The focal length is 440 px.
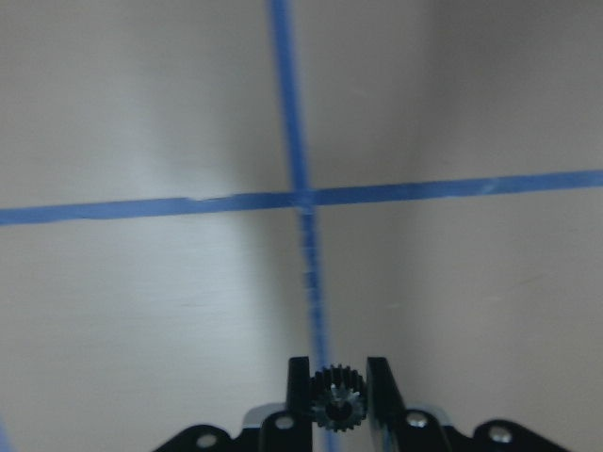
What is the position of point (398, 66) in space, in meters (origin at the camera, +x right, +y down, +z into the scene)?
(0.048, -0.082, 0.221)

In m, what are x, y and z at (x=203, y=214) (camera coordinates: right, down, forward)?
(-0.058, -0.008, 0.251)

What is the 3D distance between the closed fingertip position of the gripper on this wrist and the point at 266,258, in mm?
114

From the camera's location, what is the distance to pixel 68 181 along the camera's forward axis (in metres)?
0.244

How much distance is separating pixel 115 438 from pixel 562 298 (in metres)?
0.319

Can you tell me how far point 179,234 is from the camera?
0.255m

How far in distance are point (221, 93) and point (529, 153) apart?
0.168 m

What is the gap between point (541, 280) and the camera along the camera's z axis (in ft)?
0.873

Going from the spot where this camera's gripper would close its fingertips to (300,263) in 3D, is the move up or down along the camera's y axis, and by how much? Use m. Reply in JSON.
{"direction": "up", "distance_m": 0.036}

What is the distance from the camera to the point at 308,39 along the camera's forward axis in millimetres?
216

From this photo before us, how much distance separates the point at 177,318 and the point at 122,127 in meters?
0.121

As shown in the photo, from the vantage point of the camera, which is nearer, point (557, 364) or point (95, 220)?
point (95, 220)

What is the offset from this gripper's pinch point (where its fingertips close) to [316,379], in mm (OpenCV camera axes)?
(-8, -1, 2)

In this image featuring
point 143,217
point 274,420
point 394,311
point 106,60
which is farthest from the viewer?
point 394,311

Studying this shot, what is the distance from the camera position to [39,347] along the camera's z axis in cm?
28.5

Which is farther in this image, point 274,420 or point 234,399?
point 234,399

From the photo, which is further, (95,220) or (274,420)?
(95,220)

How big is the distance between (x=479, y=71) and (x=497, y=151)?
0.044 metres

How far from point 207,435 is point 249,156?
161 millimetres

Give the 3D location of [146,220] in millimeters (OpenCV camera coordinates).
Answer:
(-91, -4, 252)

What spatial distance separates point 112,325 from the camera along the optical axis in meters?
0.279

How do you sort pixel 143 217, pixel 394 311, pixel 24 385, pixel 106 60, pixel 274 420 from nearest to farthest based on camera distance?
pixel 274 420
pixel 106 60
pixel 143 217
pixel 394 311
pixel 24 385

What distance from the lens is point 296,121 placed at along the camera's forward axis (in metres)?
0.231

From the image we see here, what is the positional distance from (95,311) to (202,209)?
10.0cm

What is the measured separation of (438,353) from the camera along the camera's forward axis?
11.29 inches

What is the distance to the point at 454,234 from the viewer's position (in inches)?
10.04

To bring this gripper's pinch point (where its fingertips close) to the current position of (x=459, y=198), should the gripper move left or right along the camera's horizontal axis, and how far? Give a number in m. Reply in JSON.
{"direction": "right", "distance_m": 0.075}
